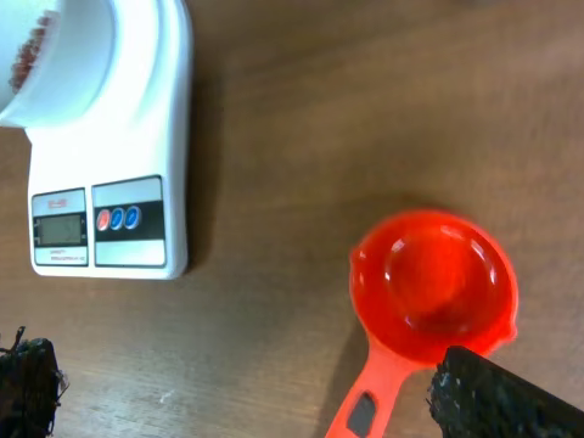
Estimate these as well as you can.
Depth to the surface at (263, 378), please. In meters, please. 0.209 meters
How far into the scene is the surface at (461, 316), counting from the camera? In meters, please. 0.164 meters
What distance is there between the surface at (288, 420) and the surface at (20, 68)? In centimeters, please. 29.4 centimeters
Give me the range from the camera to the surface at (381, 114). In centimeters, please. 19.8 centimeters
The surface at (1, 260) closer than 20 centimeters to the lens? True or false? false
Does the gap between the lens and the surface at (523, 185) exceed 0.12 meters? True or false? true
